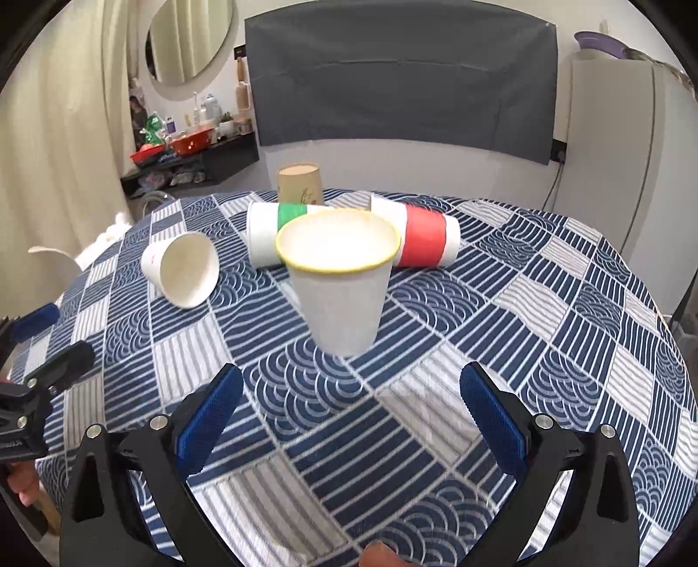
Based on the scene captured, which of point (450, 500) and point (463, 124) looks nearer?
point (450, 500)

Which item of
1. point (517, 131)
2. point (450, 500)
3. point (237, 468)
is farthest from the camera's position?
point (517, 131)

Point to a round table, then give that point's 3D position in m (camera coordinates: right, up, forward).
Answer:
(545, 305), at (0.206, -0.016, 0.220)

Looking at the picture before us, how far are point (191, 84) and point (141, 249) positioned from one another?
101.8cm

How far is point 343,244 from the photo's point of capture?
152mm

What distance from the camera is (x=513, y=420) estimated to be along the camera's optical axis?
0.065 metres

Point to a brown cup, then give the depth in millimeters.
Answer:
(300, 183), 282 millimeters

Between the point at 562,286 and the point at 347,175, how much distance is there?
895 mm

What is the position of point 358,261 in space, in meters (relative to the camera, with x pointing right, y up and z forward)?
(0.006, 0.015, 0.138)

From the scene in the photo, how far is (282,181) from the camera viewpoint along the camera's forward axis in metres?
0.285

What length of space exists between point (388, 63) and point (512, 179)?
612 millimetres

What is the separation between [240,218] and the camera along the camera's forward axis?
399mm

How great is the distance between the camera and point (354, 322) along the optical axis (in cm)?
17.0

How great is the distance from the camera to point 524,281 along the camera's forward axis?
0.248 meters

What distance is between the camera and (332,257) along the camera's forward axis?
0.142 meters

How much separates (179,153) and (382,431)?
1009 mm

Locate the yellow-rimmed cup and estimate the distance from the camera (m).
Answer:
(338, 279), 0.139 m

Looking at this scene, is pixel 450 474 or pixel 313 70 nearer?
pixel 450 474

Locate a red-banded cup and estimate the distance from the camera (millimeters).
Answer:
(425, 238), 236 millimeters

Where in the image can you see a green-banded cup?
(273, 231)

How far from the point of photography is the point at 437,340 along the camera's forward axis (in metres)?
0.203

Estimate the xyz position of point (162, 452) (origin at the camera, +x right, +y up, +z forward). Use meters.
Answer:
(-0.050, -0.044, 0.049)
